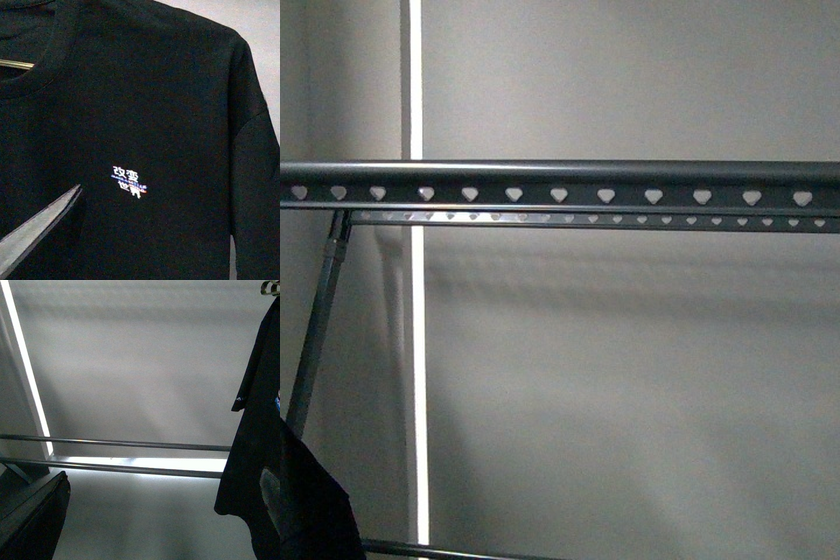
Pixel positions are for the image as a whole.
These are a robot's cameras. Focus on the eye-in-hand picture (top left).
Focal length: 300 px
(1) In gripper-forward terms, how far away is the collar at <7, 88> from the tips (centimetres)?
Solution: 18 centimetres.
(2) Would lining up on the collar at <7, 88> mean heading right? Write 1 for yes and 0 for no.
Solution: 0
